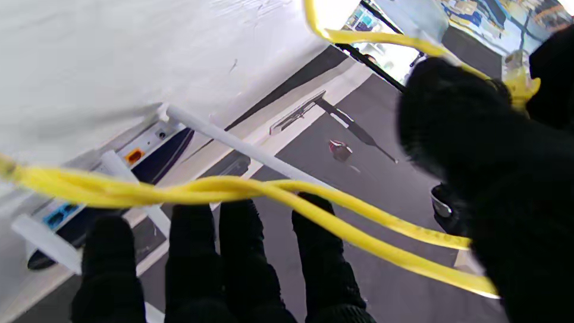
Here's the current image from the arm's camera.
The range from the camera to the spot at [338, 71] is 1.001 meters.
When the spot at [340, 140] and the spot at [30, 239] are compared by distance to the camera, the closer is the spot at [30, 239].
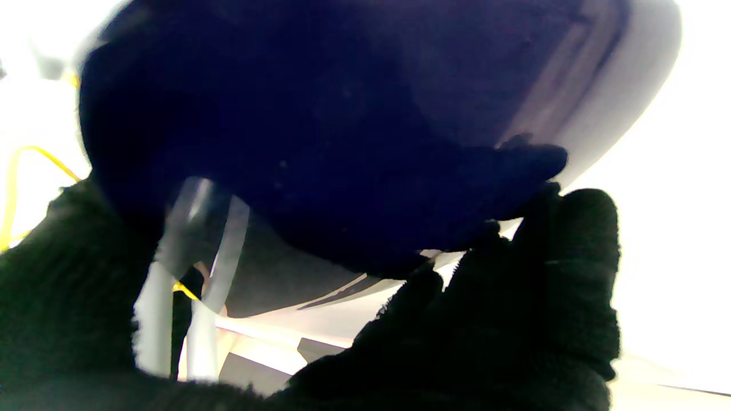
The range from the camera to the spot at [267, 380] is 0.553 meters.
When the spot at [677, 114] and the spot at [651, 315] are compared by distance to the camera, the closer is the spot at [677, 114].
